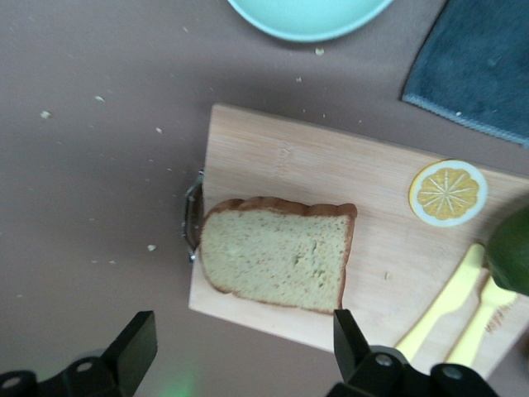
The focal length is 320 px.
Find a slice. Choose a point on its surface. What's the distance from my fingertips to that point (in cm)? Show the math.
Where the fingertips would meet: pixel (245, 316), depth: about 16.4 cm
Slice: pixel (276, 251), depth: about 29.7 cm
Ahead = object depth - fingertip depth = 29.7 - 16.4 = 13.3 cm
Right of the fingertips: about 2.0 cm
Down from the fingertips: about -1.1 cm
Straight-line distance = sqrt(ahead^2 + right^2 + down^2) = sqrt(13.3^2 + 2.0^2 + (-1.1)^2) = 13.5 cm
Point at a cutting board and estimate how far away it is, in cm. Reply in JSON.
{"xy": [261, 155], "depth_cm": 28.0}
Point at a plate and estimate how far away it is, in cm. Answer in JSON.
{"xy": [303, 21], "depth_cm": 21.3}
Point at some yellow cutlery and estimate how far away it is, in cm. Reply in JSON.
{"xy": [455, 294], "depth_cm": 29.4}
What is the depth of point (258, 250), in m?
0.300
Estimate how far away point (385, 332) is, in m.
0.329
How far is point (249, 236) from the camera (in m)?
0.295
